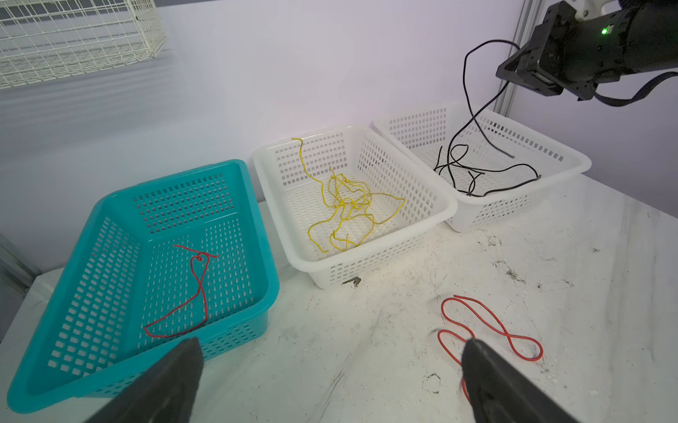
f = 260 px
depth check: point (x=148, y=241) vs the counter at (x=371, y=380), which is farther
point (x=148, y=241)

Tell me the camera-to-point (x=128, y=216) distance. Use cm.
49.0

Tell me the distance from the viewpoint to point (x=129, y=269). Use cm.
44.9

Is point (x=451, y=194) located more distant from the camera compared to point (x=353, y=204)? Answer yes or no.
no

